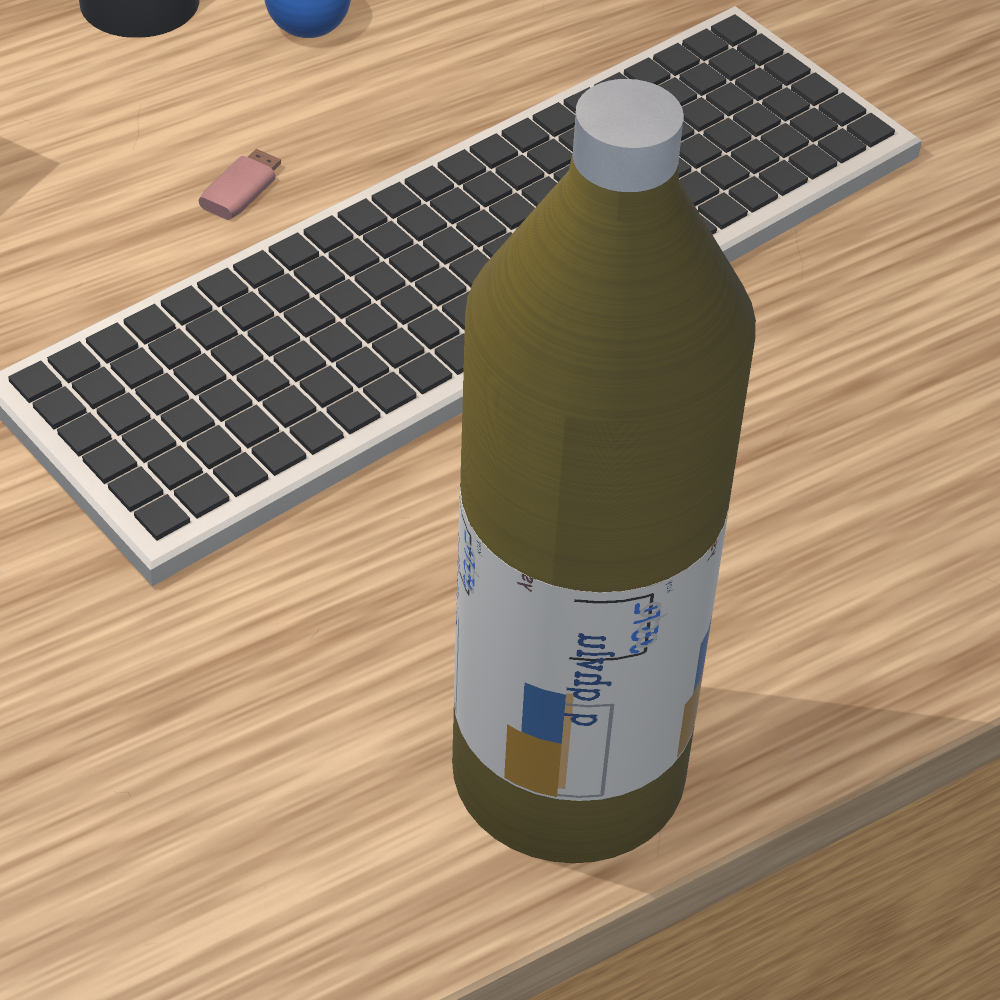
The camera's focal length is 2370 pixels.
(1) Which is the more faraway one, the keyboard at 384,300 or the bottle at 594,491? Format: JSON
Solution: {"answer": "keyboard"}
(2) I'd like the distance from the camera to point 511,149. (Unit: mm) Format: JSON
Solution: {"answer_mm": 1100}
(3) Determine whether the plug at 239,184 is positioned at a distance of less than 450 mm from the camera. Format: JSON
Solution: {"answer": false}
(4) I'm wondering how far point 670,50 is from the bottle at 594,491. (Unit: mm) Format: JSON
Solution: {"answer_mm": 495}
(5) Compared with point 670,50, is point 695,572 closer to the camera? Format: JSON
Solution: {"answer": true}
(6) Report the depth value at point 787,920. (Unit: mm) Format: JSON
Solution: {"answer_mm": 1773}
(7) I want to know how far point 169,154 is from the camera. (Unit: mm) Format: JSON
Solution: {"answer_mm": 1116}
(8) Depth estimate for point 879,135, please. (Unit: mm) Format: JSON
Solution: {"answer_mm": 1115}
